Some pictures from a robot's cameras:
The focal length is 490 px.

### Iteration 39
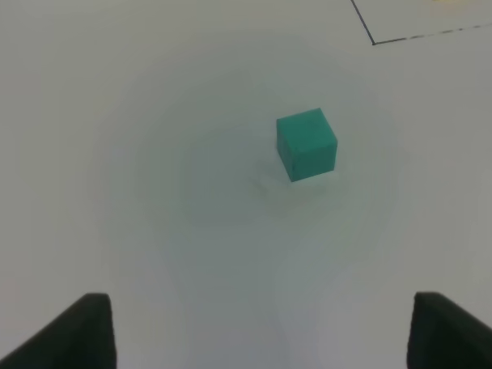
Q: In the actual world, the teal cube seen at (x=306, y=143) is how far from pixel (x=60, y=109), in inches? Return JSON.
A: {"answer_in": 9.5}
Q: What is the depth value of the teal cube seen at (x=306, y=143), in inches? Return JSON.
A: {"answer_in": 15.4}
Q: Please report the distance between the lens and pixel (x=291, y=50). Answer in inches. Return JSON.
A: {"answer_in": 20.3}
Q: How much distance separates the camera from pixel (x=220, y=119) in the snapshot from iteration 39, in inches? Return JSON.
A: {"answer_in": 18.2}
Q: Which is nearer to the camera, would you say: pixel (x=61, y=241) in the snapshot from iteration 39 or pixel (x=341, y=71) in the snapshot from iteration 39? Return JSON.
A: {"answer": "pixel (x=61, y=241) in the snapshot from iteration 39"}

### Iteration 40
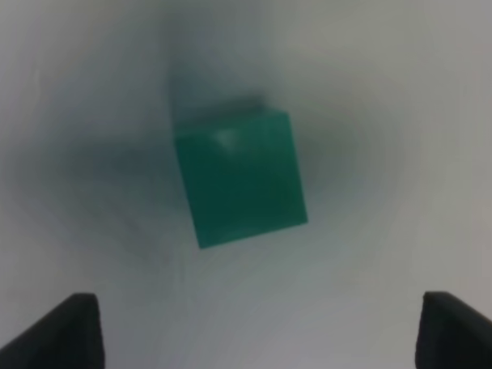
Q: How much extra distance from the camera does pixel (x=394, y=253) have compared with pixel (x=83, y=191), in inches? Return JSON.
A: {"answer_in": 1.3}

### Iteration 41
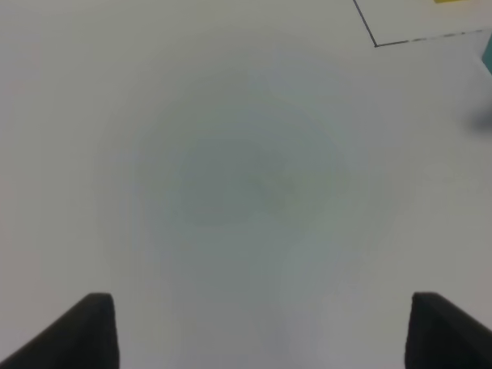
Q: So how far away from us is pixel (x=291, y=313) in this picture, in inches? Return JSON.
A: {"answer_in": 13.8}
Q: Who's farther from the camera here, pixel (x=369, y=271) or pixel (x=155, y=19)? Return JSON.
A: {"answer": "pixel (x=155, y=19)"}
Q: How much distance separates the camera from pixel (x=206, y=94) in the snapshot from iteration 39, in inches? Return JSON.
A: {"answer_in": 18.9}
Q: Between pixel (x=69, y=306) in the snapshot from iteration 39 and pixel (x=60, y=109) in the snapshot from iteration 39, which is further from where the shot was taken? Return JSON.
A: {"answer": "pixel (x=60, y=109) in the snapshot from iteration 39"}
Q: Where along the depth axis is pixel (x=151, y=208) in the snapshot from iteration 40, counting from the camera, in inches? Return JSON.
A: {"answer_in": 8.3}
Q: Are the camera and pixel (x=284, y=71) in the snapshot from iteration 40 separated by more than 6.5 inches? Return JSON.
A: {"answer": true}
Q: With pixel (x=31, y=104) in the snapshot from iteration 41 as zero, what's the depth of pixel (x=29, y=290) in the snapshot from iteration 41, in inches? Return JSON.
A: {"answer_in": -4.3}
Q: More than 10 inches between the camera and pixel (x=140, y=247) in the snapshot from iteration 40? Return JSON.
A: {"answer": false}
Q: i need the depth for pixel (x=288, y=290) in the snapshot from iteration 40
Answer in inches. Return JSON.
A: {"answer_in": 9.1}
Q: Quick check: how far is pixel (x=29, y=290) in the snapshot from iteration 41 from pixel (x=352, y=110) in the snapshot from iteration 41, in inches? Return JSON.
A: {"answer_in": 12.4}
